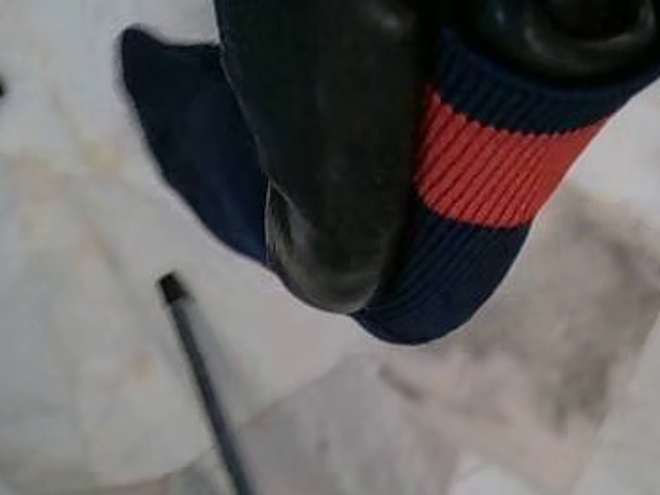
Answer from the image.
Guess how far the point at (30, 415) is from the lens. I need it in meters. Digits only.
0.845
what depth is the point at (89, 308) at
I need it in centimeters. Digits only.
80.9
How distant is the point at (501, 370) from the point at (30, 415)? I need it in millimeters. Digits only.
538
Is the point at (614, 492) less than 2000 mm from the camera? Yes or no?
Yes
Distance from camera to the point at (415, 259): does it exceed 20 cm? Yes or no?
No
